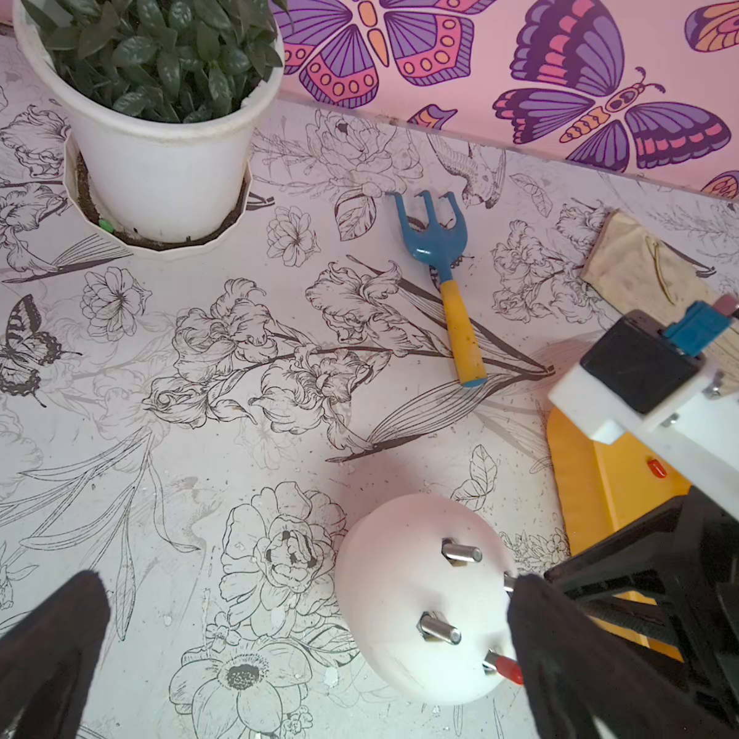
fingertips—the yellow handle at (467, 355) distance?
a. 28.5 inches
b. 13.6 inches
b.

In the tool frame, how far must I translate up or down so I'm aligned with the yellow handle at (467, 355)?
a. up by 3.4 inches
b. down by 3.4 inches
b.

